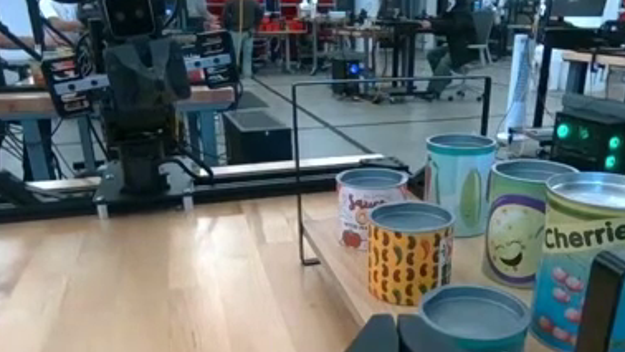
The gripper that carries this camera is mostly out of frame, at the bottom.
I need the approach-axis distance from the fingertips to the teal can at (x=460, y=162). 14.8 in or so.
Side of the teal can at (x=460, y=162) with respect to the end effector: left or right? right
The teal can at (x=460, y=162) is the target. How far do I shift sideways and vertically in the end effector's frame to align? The gripper should go 3.4 in to the right and 1.6 in down.
